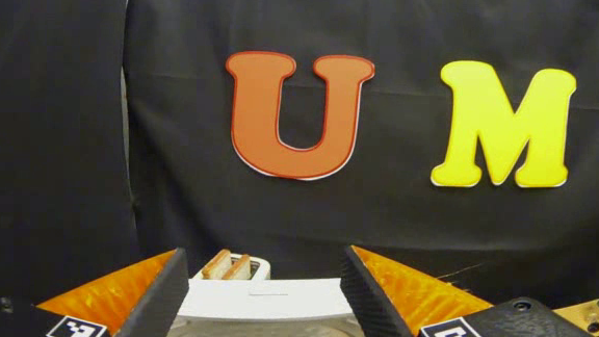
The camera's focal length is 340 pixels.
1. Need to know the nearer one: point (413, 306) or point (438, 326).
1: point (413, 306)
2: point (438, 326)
2
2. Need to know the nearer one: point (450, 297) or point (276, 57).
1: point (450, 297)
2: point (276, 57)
1
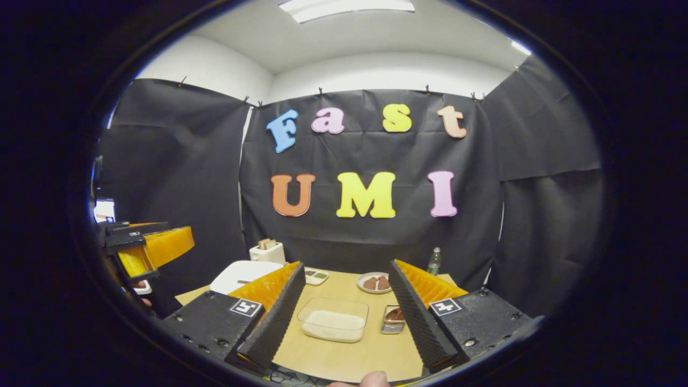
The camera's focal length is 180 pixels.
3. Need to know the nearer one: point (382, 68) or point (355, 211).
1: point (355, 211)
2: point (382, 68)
1
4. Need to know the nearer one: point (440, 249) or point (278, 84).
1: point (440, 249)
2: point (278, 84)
1
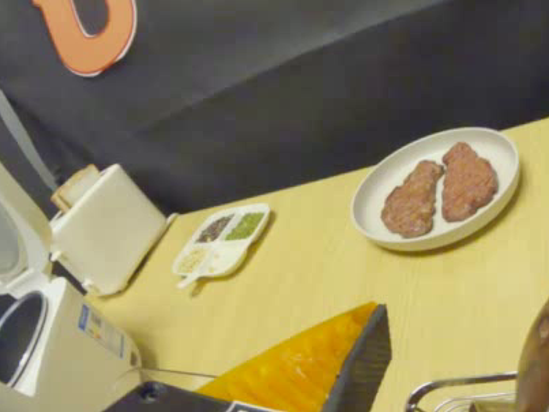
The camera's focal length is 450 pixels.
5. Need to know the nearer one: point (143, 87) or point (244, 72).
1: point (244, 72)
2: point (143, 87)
1
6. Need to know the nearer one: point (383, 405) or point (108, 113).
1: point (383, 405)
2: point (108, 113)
1
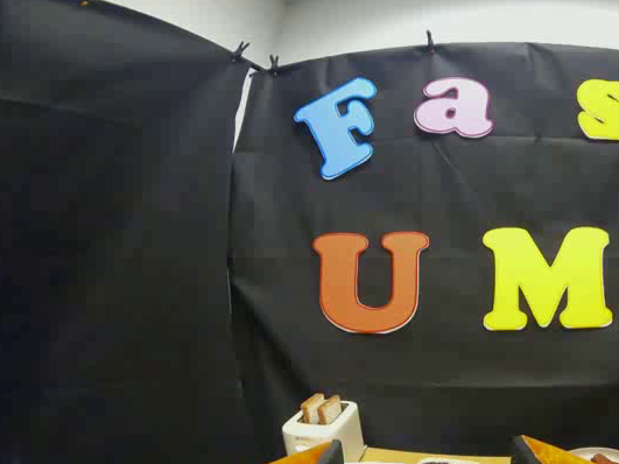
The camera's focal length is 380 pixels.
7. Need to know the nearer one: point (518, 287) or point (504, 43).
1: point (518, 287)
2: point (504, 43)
1
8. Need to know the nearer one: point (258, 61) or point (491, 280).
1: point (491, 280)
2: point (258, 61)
1
